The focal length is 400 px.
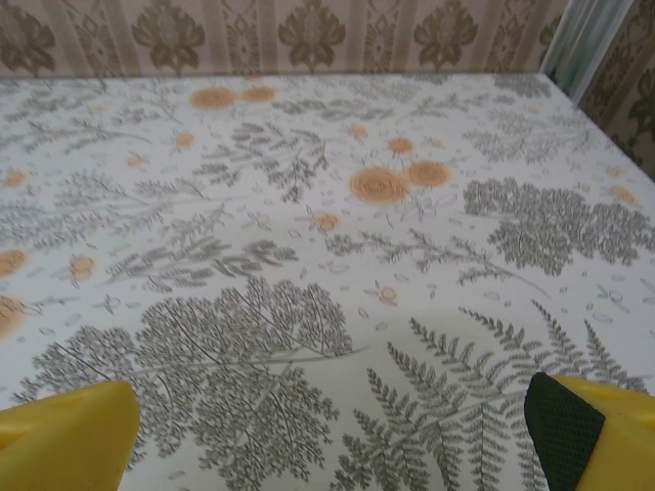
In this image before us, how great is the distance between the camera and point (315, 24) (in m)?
0.39

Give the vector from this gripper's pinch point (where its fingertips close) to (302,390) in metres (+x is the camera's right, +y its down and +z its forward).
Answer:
(-0.014, 0.032, 0.093)

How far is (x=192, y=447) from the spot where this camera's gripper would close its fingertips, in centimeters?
10.7

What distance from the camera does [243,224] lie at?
256mm

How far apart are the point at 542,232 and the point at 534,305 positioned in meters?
0.06

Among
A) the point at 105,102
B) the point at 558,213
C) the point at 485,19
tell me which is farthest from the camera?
the point at 485,19

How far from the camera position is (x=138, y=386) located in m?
0.18

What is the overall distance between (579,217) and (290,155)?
21.1 cm

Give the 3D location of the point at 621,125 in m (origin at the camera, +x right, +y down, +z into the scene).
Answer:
(0.289, -0.119, 0.392)

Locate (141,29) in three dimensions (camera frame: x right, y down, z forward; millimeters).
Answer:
(-181, -207, 379)

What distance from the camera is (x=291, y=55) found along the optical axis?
0.41 metres

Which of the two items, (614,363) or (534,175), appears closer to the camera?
(614,363)

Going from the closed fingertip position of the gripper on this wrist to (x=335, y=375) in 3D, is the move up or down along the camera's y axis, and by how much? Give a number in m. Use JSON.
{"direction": "down", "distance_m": 0.027}

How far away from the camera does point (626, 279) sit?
239 mm

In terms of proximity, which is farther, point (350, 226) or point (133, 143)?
point (133, 143)

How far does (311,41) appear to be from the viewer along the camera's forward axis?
40.4cm

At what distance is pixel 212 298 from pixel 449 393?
0.13 metres

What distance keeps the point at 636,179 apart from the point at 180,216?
1.108ft

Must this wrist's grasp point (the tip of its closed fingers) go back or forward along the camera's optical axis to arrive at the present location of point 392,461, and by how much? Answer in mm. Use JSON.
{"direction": "forward", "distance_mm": 74}

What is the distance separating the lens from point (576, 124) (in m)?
0.35

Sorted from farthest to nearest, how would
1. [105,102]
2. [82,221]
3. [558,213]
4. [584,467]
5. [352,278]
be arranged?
[105,102] > [558,213] > [82,221] > [352,278] > [584,467]

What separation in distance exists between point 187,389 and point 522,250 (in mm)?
209

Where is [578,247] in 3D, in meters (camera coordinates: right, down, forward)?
(0.160, 0.001, 0.255)

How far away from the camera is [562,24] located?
414 millimetres

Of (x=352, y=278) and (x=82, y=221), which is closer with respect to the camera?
(x=352, y=278)

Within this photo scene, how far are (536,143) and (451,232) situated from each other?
141 millimetres

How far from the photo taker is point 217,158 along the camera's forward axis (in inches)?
11.82
